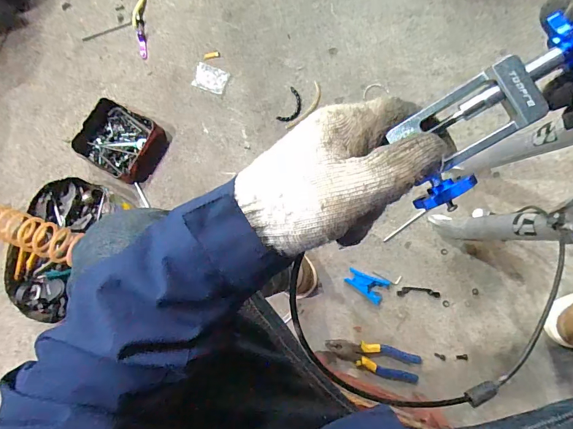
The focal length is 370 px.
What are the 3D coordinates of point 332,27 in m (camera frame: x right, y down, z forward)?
(0.106, -0.431, 0.845)

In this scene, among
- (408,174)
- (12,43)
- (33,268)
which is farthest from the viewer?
(12,43)

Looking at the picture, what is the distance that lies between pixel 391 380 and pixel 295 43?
0.77 metres

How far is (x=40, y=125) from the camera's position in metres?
0.86

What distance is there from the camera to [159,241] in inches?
9.15

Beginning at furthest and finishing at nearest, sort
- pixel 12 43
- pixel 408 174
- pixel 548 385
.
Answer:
1. pixel 12 43
2. pixel 548 385
3. pixel 408 174

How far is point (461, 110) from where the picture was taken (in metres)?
0.21

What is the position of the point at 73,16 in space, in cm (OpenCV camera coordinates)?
(-50.5, -47.1, 87.4)

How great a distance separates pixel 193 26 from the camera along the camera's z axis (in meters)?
0.86

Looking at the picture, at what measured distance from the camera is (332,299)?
2.592 feet

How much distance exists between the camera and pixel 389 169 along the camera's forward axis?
0.20m

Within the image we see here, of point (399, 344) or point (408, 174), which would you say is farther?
point (399, 344)

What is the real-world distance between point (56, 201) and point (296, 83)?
0.60 m

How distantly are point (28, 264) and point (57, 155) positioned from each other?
252 millimetres

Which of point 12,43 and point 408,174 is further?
point 12,43

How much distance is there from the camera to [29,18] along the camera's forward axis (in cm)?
88.2

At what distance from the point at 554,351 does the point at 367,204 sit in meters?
0.78

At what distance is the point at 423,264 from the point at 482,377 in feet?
0.81

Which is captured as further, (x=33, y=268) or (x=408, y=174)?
(x=33, y=268)

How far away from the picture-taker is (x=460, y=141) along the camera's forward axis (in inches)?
31.99

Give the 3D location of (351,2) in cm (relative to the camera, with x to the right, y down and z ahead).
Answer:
(14.9, -48.9, 84.9)

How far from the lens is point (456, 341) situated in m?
0.75

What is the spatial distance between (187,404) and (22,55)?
3.194 ft
